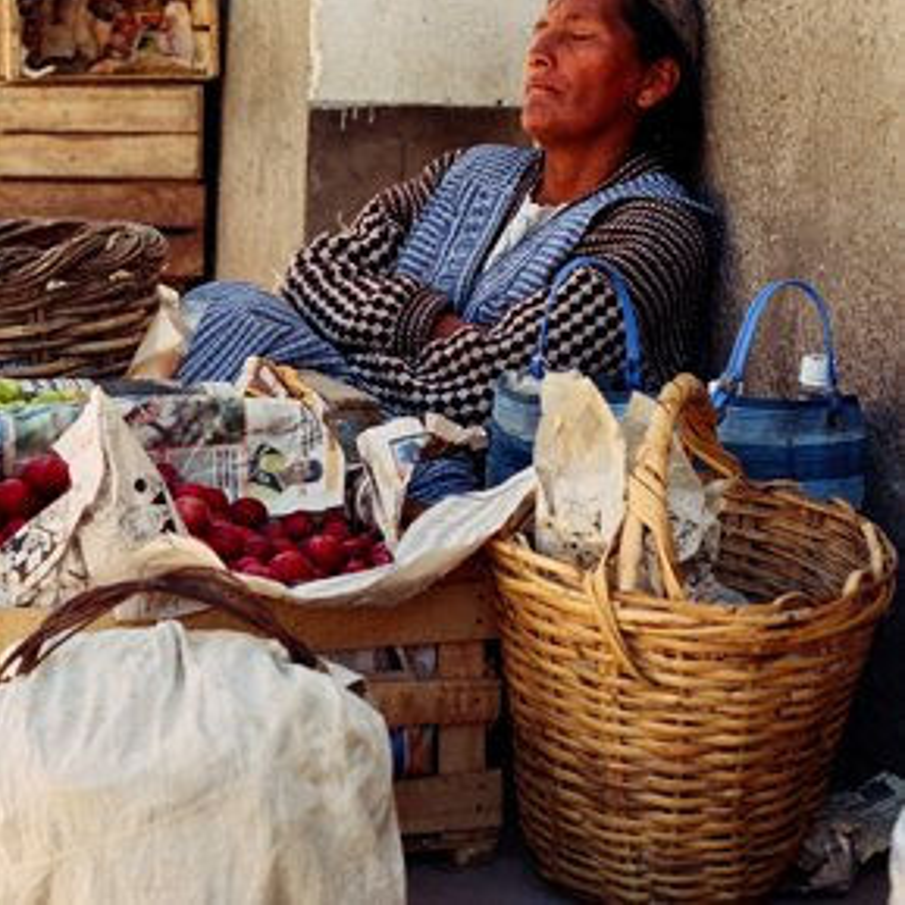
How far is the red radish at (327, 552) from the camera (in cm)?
261.7
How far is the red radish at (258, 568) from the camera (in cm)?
253.5
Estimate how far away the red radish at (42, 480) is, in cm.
276.0
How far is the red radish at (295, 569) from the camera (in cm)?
253.5
